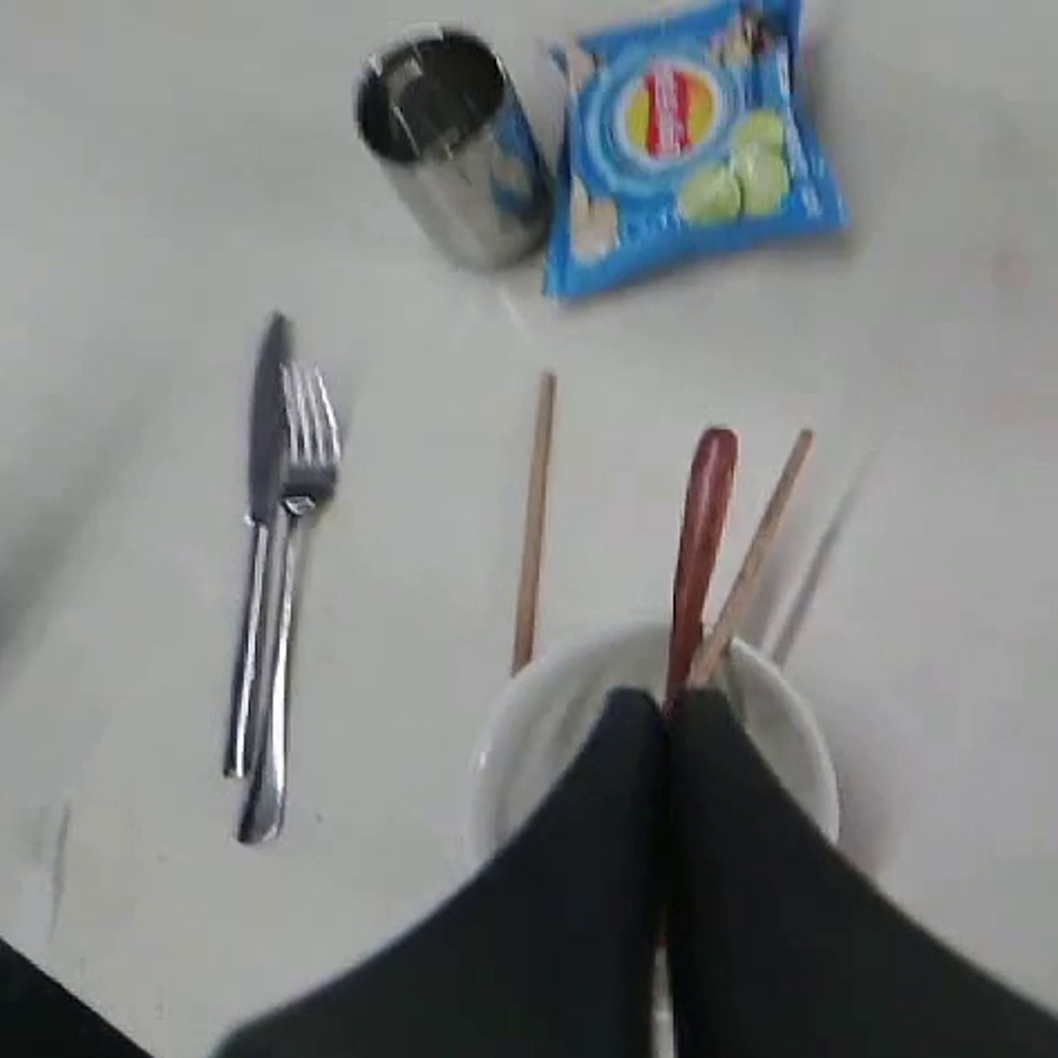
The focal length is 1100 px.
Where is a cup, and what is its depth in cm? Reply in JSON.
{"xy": [441, 117], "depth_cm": 48.2}
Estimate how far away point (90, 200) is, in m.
0.592
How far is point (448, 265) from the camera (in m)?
0.529
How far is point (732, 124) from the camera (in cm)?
46.7
